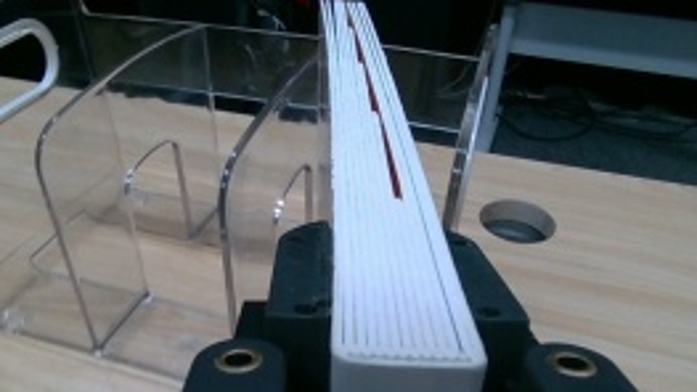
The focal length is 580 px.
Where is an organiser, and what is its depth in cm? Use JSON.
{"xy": [104, 139], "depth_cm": 26.2}
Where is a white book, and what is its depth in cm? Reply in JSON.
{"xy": [406, 343], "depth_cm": 6.9}
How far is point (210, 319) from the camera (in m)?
0.315
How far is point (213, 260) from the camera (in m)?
0.356
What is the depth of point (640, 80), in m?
1.835
